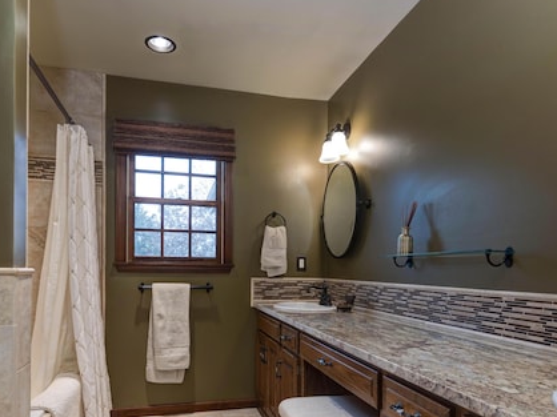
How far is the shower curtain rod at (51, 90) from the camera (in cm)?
220.5
